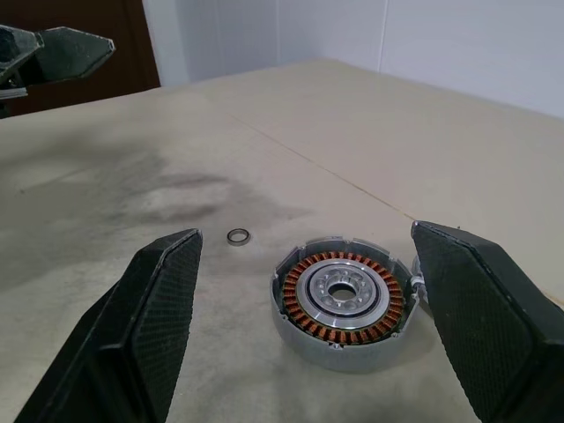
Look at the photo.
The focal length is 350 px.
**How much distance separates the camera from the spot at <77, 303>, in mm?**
229 millimetres.

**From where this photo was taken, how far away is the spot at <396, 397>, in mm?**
168 millimetres.

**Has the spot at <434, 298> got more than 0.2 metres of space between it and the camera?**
No.

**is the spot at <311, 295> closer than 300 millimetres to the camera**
Yes.

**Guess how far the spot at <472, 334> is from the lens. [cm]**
7.2 centimetres.

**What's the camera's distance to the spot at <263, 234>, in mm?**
284 millimetres.

